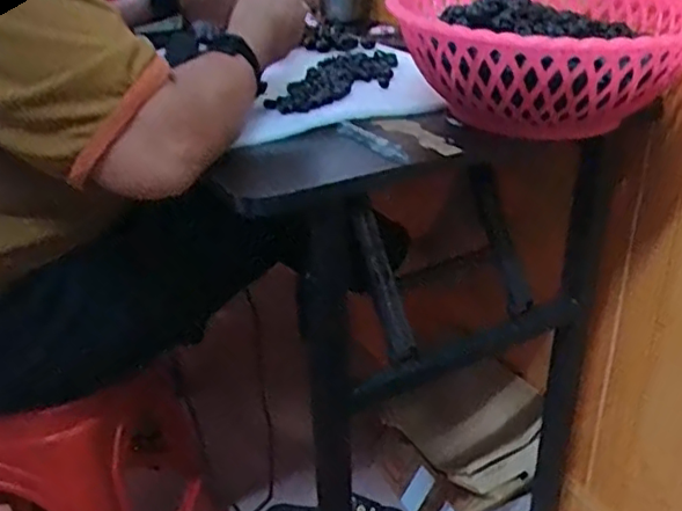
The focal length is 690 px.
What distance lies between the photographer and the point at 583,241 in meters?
0.806

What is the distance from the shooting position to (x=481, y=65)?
0.583 m

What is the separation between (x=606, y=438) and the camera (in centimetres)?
98.1

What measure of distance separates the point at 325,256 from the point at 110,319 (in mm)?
323

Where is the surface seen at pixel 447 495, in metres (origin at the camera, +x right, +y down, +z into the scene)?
(0.177, 0.398, 1.131)

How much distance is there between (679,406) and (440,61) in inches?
21.53

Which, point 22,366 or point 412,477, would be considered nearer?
point 22,366

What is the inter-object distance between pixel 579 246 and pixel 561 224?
37 millimetres

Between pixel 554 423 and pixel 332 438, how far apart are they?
36.4 centimetres

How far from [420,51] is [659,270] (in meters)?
0.417

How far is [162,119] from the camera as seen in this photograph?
1.866 feet

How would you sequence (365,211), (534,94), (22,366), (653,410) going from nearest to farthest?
(534,94), (365,211), (22,366), (653,410)

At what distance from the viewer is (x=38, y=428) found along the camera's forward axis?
77.2 cm

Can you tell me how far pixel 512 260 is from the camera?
81.8 cm

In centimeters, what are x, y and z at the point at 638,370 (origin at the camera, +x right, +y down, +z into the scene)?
(39.4, 15.2, 89.4)

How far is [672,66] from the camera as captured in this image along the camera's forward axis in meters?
0.580

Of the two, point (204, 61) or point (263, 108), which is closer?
point (204, 61)

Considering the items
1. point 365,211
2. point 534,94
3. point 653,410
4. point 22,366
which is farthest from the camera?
point 653,410

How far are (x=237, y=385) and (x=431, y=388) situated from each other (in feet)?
1.075

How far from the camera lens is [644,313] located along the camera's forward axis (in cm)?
85.4

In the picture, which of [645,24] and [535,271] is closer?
[645,24]

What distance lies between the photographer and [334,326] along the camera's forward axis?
682 millimetres

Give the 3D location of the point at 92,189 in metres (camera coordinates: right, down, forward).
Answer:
(-0.207, -0.055, 0.591)
